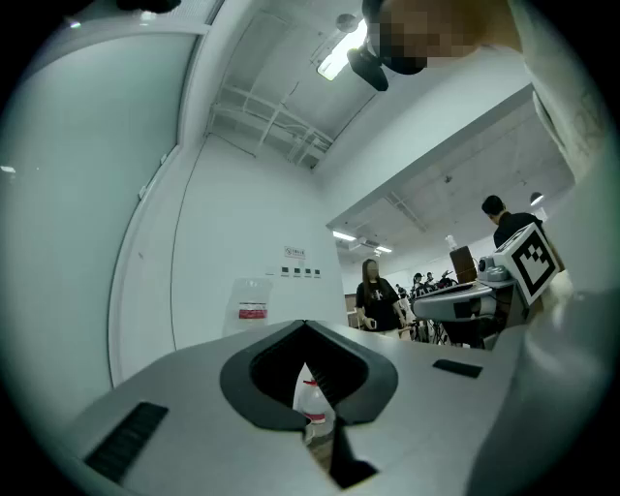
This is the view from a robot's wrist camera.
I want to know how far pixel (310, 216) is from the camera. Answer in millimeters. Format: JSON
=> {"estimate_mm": 1993}
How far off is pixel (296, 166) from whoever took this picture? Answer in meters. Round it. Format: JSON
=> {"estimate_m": 2.33}
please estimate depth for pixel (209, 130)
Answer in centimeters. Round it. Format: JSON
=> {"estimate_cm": 140}
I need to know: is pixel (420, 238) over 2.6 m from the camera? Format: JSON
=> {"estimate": true}
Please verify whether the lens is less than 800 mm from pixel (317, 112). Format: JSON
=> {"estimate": false}
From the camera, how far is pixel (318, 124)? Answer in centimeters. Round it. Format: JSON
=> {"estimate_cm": 201}
